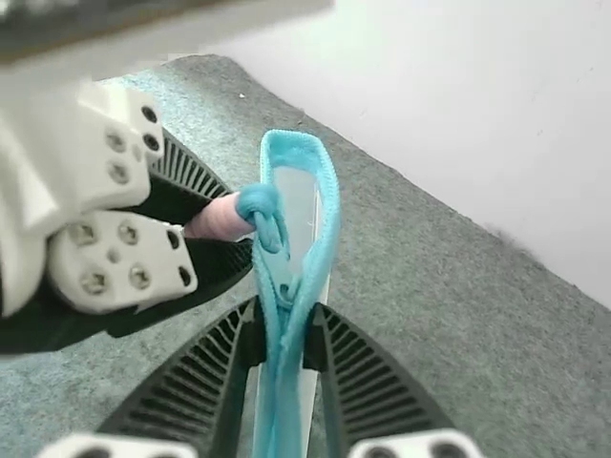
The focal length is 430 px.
Of the spot at [327, 67] and the spot at [364, 205], which has the smaller depth? -> The spot at [364, 205]
Is the gap between the camera and the spot at [367, 287] smaller than 91 cm? -> Yep
How much is the distance from the spot at [542, 90] to the spot at [364, 205] (centimeters)? -> 19.2 cm
So which is further, the spot at [542, 90] or the spot at [186, 420]? -> The spot at [542, 90]
Is the spot at [534, 168] less than 26 cm out from the lens? -> Nope
